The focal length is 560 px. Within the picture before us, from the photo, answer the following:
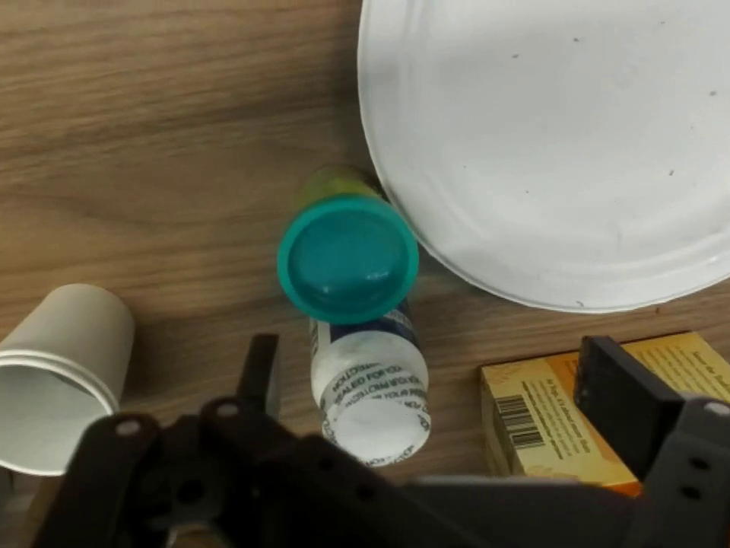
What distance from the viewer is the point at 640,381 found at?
0.133m

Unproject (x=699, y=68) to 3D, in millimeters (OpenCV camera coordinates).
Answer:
(131, -81, 231)

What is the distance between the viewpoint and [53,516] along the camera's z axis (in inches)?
3.23

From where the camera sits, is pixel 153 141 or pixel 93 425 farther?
pixel 153 141

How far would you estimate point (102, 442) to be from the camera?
0.324 ft

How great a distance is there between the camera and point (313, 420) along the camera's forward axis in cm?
31.2

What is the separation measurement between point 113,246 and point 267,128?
0.293 ft

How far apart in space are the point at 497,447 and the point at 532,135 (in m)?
0.153

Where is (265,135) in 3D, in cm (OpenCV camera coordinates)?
(-4.1, -5.7, 22.7)

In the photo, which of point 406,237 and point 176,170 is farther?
point 176,170

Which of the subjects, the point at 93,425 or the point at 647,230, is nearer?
the point at 93,425

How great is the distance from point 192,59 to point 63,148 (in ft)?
0.216

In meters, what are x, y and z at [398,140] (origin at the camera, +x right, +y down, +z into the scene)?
(0.013, -0.051, 0.217)

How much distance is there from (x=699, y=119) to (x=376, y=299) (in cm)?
15.6

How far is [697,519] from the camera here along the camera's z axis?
3.21 inches

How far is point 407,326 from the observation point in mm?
232

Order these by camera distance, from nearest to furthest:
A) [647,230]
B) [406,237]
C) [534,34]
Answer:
[406,237]
[534,34]
[647,230]

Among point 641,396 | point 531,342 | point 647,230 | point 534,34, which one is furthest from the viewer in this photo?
point 531,342

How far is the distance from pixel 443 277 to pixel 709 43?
5.45 inches

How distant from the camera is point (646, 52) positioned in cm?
22.6

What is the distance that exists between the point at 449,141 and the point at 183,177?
0.112 m

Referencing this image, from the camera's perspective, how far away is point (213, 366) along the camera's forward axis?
286mm

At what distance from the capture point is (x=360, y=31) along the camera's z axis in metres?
0.195
